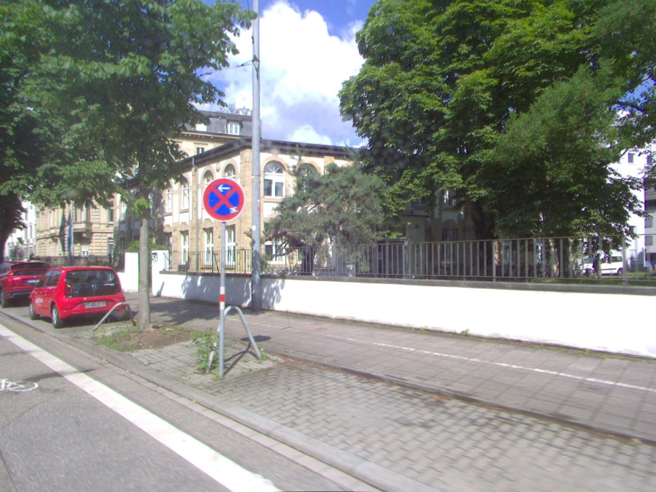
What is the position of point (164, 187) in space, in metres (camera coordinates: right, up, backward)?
(-3.25, 1.11, -7.93)

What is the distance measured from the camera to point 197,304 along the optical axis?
1299cm

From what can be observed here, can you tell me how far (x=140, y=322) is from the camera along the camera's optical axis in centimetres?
967

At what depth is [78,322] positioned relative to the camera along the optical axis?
10.3m

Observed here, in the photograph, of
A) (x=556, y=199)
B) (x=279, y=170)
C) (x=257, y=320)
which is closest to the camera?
(x=257, y=320)

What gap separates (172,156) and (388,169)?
11138 millimetres

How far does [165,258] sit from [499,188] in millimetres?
13275

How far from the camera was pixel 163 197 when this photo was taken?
29743mm

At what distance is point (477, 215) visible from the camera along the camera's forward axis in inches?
737

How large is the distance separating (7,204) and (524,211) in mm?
23017

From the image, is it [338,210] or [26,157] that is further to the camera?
[26,157]

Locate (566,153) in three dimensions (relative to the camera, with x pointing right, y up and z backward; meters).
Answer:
(6.75, 2.51, -11.61)

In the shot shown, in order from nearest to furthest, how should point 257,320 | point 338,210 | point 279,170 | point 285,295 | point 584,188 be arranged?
point 257,320 < point 285,295 < point 584,188 < point 338,210 < point 279,170

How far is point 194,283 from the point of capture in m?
14.4

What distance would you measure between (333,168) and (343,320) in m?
10.3

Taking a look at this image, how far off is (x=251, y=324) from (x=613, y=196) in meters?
11.7

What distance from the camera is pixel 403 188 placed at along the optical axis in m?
17.4

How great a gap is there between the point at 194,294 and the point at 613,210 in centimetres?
1393

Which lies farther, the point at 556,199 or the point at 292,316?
the point at 556,199

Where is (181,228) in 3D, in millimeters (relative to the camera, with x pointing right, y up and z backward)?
(-10239, 1140, -27836)

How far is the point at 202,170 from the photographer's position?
26034 millimetres

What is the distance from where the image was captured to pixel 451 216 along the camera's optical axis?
27.0 meters

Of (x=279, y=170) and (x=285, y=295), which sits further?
(x=279, y=170)
